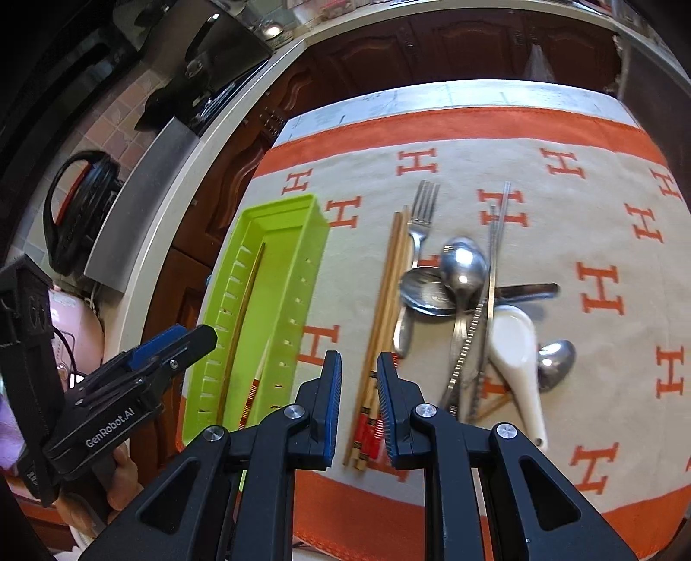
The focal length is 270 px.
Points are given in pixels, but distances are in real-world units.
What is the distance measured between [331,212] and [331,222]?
0.015m

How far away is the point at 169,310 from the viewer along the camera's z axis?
38.3 cm

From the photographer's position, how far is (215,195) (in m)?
0.448

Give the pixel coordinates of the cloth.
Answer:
(605, 216)

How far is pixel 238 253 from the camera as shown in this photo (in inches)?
11.84

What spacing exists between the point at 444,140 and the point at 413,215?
0.122m

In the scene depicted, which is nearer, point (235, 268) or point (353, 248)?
point (353, 248)

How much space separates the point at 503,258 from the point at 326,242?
0.182 meters

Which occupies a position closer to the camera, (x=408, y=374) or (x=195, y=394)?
(x=408, y=374)

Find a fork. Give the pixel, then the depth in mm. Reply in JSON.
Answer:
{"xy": [421, 220], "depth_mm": 245}

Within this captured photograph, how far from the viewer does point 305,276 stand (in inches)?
9.93

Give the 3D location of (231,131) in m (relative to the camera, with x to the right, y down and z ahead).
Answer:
(-0.263, -0.343, 0.428)

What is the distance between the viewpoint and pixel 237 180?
1.626ft

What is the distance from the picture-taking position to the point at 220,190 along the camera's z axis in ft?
1.510

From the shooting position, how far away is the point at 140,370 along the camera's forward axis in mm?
102

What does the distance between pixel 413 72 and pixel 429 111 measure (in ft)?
2.027

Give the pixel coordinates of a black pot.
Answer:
(82, 207)

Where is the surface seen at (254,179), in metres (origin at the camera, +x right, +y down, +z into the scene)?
(-0.181, -0.206, 0.410)

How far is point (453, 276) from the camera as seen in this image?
201 mm

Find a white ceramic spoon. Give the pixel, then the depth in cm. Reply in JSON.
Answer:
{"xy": [514, 341], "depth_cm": 16.4}
